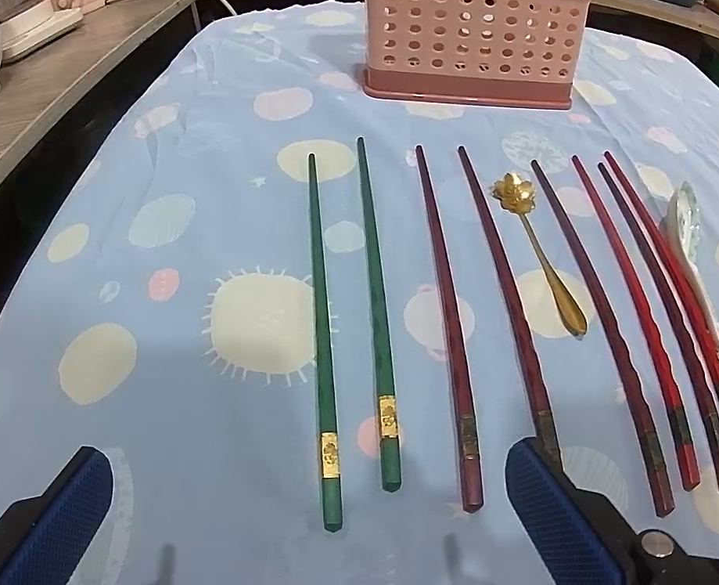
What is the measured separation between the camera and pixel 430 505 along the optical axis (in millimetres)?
175

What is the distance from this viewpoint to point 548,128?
35.1cm

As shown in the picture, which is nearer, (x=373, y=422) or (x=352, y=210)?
(x=373, y=422)

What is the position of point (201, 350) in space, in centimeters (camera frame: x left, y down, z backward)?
(7.6, 2.8, -22.1)

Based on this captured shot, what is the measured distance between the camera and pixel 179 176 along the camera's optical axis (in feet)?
1.029

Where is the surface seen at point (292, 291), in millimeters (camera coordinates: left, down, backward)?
(34, 0, -245)

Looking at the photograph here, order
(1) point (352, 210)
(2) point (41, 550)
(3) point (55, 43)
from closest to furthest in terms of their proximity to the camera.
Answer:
1. (2) point (41, 550)
2. (1) point (352, 210)
3. (3) point (55, 43)

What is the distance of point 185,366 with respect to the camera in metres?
0.216

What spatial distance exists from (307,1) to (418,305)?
0.701m

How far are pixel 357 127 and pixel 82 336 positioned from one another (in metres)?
0.239

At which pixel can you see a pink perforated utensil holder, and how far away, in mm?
(469,19), 322 mm

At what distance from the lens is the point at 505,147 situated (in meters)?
0.329

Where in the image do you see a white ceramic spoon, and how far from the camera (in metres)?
[688,223], 0.271 metres

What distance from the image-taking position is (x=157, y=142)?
346 mm

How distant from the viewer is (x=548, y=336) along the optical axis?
0.739 feet

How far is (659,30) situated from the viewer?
2.332ft

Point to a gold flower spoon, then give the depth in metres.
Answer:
(543, 258), 0.259 metres

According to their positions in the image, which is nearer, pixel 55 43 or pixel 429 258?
pixel 429 258

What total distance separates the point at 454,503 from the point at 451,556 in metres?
0.022

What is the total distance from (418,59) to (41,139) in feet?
1.086
